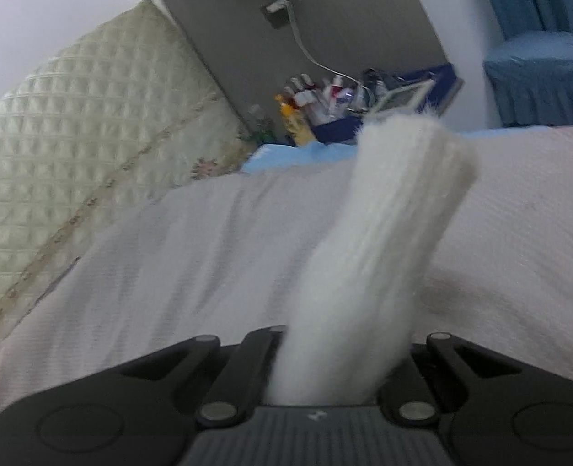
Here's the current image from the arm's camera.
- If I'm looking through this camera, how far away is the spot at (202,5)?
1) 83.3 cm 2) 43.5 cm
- 1)
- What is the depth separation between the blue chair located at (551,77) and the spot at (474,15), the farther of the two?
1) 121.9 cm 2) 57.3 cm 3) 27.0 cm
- 3)
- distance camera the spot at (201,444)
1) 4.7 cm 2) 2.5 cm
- 1)
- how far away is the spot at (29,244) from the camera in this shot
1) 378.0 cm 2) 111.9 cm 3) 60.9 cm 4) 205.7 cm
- 3)
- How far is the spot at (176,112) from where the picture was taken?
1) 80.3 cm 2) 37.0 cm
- 1)
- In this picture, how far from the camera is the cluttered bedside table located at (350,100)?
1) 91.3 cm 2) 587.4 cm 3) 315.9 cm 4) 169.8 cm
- 1)
